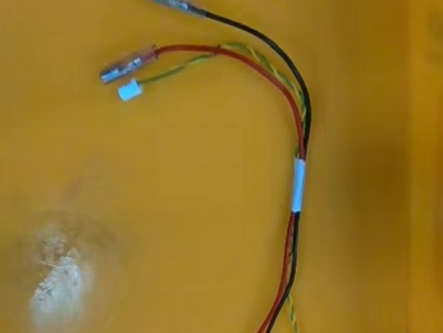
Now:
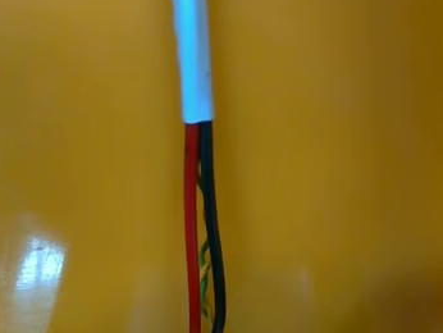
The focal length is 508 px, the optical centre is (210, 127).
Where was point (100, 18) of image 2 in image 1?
[268, 177]
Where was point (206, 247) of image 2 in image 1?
[290, 255]
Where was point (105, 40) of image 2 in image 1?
[268, 183]
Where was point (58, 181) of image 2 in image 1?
[240, 228]
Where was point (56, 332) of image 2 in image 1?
[222, 287]
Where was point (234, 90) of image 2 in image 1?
[308, 200]
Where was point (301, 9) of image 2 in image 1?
[334, 177]
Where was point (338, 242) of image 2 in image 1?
[338, 255]
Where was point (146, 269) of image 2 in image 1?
[264, 262]
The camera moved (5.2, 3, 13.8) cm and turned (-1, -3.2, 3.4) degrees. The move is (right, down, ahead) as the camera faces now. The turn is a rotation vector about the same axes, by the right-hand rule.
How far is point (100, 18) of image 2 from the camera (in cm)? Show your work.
Match in image 1: (268, 177)
Lens distortion: small
Corrected for the turn = (268, 177) rotated by (1, 3.2, -3.4) degrees = (299, 164)
Parallax in x = 299 - 100 = 199 px
Pixels from centre = 299 - 210 = 89 px
Depth = (focal length × move right - pixels from centre × move ahead) / parallax = (508 × 5.2 - 89 × 13.8) / 199 = (2641.6 - 1228.2) / 199 = 1413.4 / 199 = 7.1 cm
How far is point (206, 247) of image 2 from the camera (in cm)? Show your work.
Match in image 1: (290, 255)
Lens distortion: small
Corrected for the turn = (290, 255) rotated by (1, 3.2, -3.4) degrees = (326, 241)
Parallax in x = 326 - 206 = 120 px
Pixels from centre = 326 - 210 = 116 px
Depth = (focal length × move right - pixels from centre × move ahead) / parallax = (508 × 5.2 - 116 × 13.8) / 120 = (2641.6 - 1600.8) / 120 = 1040.8 / 120 = 8.7 cm
